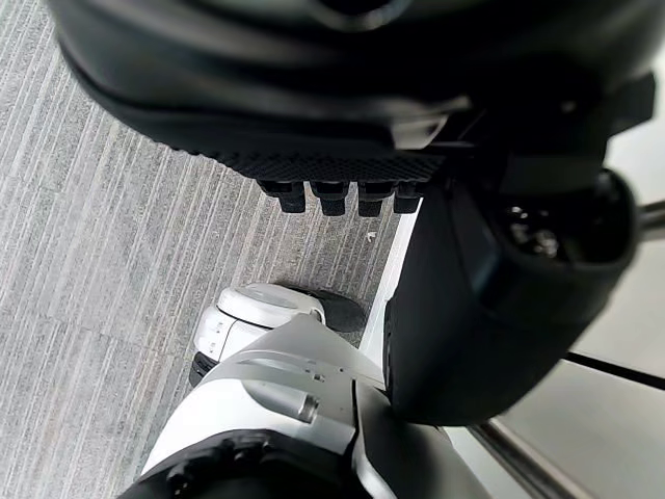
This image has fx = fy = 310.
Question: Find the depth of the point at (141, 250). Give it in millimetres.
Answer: 597mm.

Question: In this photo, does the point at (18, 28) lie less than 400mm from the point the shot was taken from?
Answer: No.

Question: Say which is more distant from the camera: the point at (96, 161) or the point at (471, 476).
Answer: The point at (96, 161).

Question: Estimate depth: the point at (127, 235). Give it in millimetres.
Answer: 597mm.

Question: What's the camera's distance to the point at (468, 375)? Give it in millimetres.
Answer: 62mm.

